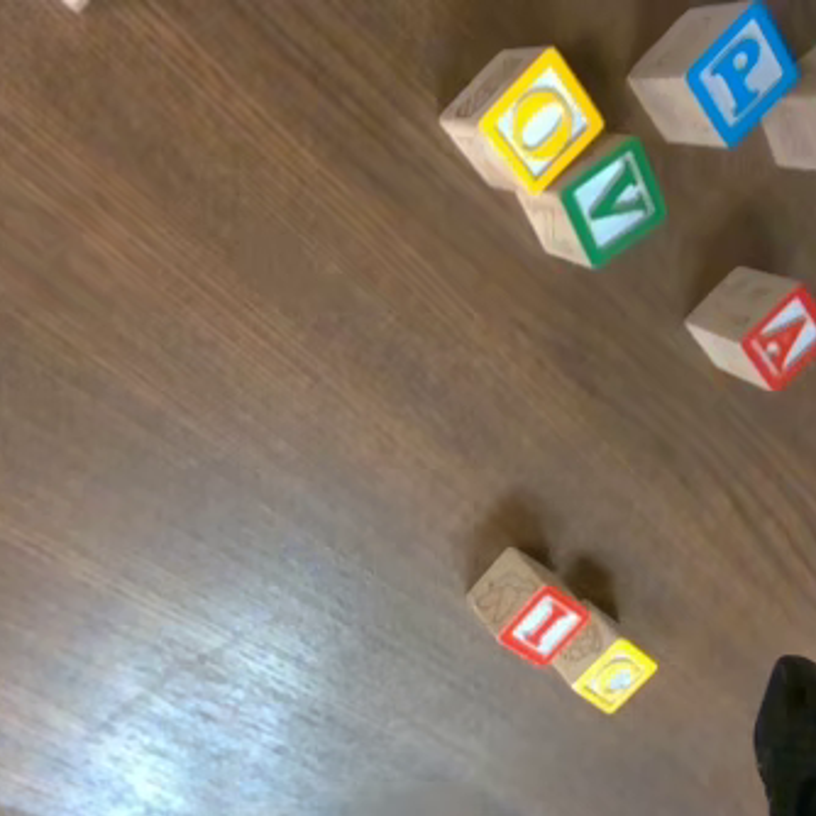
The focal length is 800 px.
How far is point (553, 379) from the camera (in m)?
0.302
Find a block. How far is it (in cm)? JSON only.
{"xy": [761, 328], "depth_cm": 27.9}
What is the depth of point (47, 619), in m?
0.291
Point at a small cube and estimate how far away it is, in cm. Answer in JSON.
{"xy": [597, 211], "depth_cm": 24.6}
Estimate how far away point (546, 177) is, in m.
0.237
